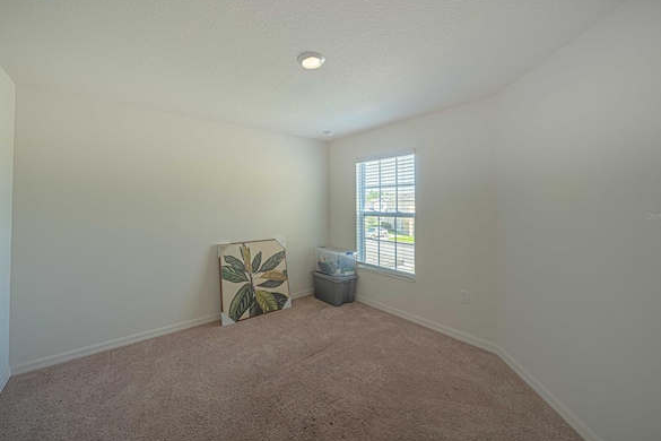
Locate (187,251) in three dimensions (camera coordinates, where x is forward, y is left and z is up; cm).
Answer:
(299, 167, -36)

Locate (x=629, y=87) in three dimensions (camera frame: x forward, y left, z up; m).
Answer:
(1.36, -1.54, 0.69)

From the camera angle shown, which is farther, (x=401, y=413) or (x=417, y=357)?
(x=417, y=357)

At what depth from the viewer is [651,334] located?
1.29 meters

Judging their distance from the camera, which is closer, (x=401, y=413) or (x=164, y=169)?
(x=401, y=413)

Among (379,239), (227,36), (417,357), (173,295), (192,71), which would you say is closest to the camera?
(227,36)

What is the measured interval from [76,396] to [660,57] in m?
4.04

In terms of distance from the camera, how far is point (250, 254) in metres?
3.42

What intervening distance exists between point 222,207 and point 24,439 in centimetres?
231

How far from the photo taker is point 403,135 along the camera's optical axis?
323 centimetres

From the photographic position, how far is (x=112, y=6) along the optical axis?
1317mm

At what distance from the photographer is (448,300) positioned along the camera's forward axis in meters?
2.88

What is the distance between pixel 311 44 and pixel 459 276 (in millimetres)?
2534

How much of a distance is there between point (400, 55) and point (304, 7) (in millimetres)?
773

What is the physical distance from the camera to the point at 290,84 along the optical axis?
219cm

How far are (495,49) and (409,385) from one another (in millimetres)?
2486

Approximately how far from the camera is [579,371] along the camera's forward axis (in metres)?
1.66

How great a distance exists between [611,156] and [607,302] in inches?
31.9

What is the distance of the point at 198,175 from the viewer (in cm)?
304

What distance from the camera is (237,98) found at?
248 cm

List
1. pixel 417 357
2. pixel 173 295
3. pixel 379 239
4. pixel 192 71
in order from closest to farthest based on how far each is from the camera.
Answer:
pixel 192 71
pixel 417 357
pixel 173 295
pixel 379 239

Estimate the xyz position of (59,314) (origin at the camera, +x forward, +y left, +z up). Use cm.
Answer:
(229, 243, -84)

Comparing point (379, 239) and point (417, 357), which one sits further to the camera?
point (379, 239)
